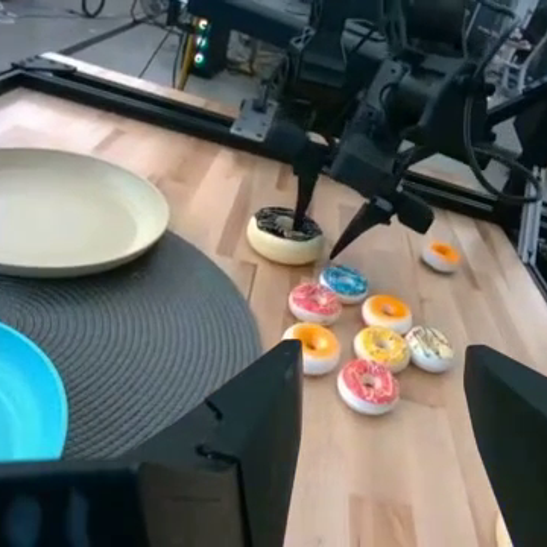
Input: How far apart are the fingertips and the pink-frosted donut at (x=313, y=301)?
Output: 32.2 centimeters
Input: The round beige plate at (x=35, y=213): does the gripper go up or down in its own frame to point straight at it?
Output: down
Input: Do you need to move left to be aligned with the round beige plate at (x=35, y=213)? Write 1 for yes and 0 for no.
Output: 1
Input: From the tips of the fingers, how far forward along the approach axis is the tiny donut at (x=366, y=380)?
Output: 22.3 centimeters
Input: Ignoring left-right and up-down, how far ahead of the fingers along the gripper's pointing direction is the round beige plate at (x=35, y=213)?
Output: 32.0 centimeters
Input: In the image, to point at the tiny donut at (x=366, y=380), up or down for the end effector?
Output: down
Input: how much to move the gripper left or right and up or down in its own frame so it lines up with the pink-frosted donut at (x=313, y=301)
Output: left 4.0 centimeters, down 11.1 centimeters
